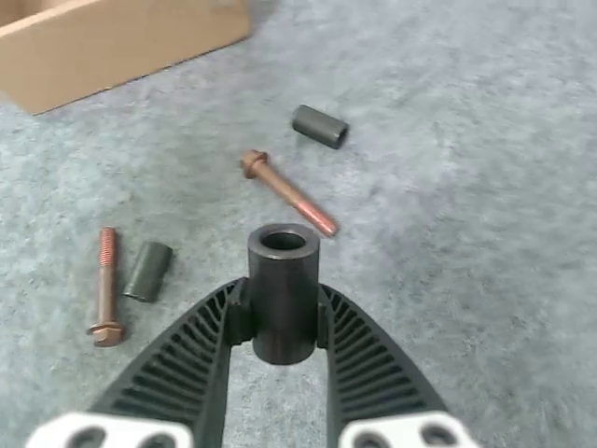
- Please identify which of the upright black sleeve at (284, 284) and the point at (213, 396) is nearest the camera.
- the point at (213, 396)
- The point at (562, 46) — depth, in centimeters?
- approx. 27.9cm
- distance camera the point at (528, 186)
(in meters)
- approx. 0.244m
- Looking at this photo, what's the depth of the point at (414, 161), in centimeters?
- approx. 26.1cm
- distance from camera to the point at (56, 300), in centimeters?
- approx. 26.1cm
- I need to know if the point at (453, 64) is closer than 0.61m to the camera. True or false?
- true
